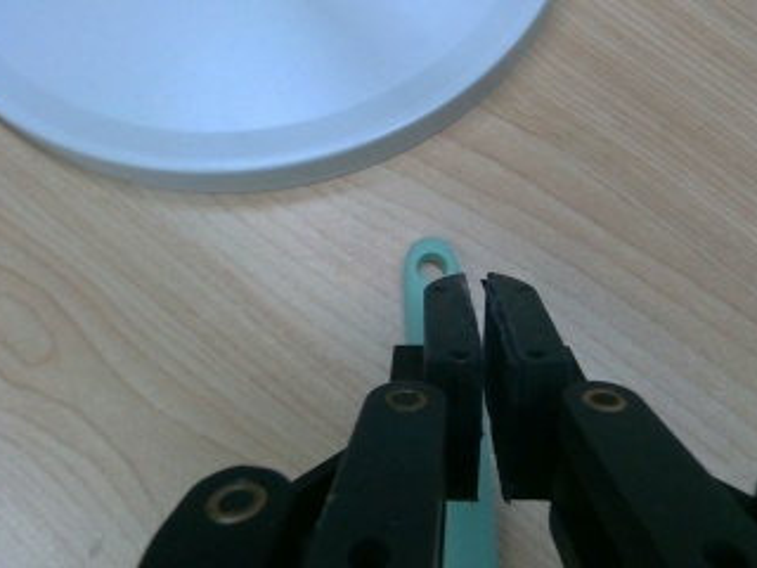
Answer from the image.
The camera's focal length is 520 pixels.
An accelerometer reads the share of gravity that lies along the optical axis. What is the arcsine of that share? approx. 75 degrees
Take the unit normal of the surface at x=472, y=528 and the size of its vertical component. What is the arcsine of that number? approx. 87 degrees
